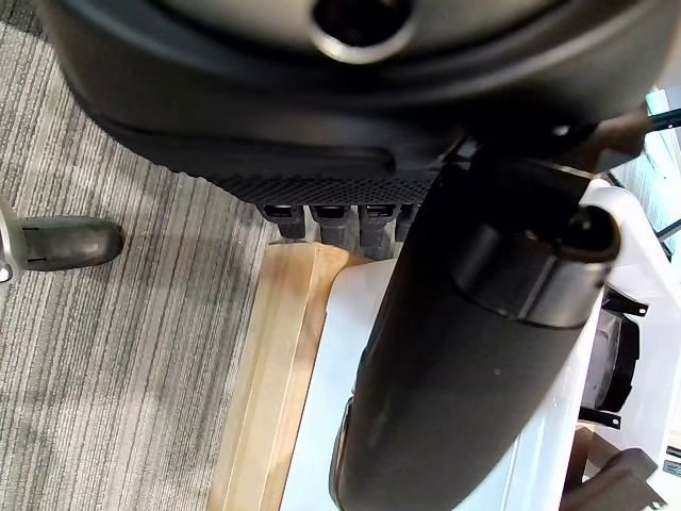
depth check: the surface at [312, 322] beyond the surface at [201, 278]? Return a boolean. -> False
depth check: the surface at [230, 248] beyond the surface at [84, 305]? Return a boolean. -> True
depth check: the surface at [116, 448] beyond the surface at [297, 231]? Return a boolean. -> True
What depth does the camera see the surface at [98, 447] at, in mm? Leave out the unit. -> 469
